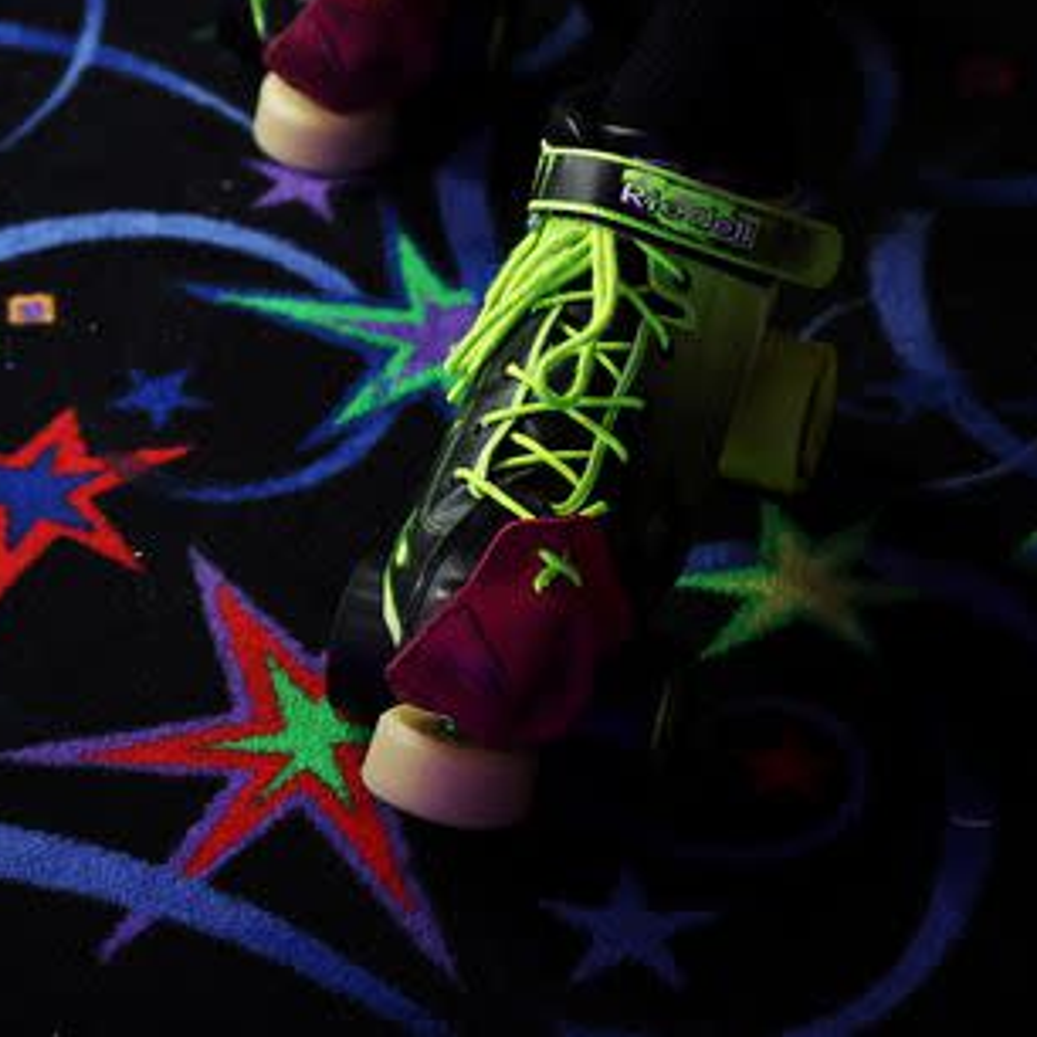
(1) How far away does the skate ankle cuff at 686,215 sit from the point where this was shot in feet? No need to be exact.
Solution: around 4 ft
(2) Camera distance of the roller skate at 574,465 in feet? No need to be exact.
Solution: around 4 ft
